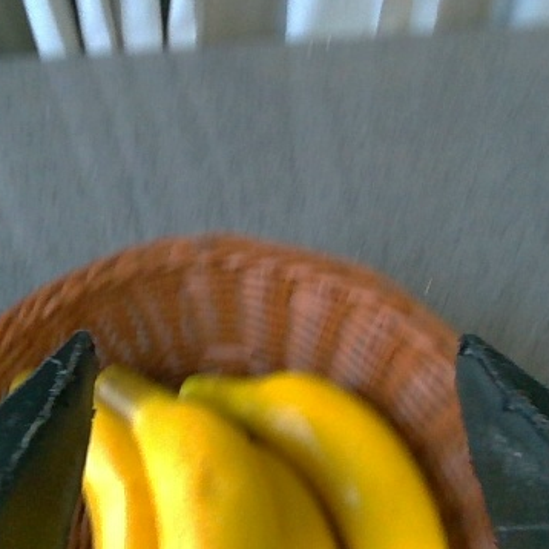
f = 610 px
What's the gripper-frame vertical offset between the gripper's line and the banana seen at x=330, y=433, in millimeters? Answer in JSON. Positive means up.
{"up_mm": -117}
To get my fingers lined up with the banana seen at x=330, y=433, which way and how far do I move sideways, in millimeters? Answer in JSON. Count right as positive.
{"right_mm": 33}
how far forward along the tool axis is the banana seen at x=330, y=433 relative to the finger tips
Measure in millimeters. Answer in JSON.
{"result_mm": 82}
